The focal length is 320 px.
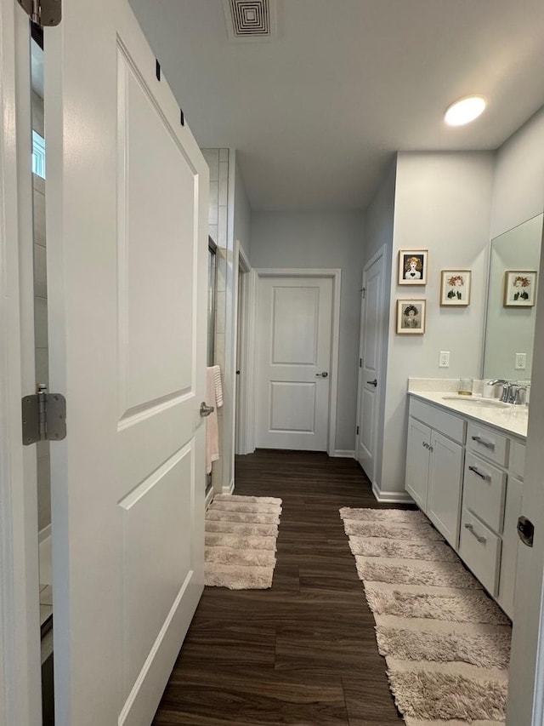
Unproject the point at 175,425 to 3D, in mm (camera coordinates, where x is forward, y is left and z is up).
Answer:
(1100, 332, -214)

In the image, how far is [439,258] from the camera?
241 centimetres

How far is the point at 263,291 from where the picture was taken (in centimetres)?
361

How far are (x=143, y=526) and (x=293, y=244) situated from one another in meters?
3.17

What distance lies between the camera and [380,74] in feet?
5.61

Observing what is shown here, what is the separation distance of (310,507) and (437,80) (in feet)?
9.02

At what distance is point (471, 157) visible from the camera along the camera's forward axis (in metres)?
2.35

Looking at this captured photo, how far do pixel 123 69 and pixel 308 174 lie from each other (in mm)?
2330

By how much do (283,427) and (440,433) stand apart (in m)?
2.00

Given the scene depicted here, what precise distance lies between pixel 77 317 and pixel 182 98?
6.75ft

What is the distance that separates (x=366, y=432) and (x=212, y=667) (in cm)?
225

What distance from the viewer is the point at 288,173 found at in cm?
272

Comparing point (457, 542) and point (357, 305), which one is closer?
point (457, 542)

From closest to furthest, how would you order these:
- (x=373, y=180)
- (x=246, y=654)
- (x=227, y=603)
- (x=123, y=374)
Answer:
1. (x=123, y=374)
2. (x=246, y=654)
3. (x=227, y=603)
4. (x=373, y=180)

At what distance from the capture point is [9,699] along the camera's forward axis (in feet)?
1.67

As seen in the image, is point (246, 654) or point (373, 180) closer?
point (246, 654)

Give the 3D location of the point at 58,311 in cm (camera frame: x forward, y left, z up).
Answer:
(56, 37, 9)

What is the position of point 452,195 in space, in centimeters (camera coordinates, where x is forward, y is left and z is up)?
(238, -135, 125)

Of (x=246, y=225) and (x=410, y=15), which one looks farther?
(x=246, y=225)

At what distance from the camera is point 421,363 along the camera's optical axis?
246cm

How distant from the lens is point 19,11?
1.61 ft

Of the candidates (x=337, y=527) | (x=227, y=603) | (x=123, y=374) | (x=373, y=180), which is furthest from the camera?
(x=373, y=180)

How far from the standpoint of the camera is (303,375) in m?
3.63
